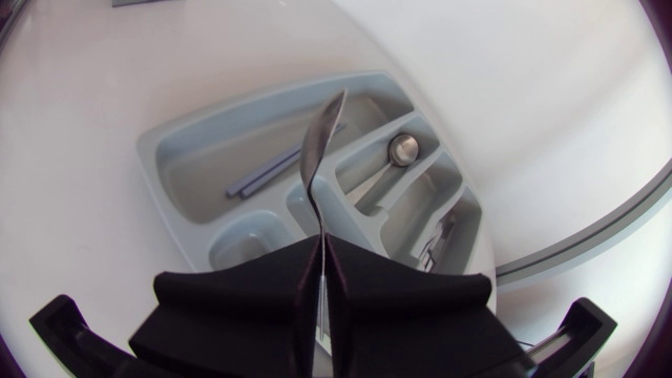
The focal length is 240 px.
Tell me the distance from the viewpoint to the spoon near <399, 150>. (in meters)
0.330 meters.
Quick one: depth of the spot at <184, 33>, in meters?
0.236 meters.
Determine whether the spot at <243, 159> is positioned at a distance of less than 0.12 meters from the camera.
No.
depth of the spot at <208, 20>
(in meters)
0.272 meters.
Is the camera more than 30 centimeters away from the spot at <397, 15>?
Yes.
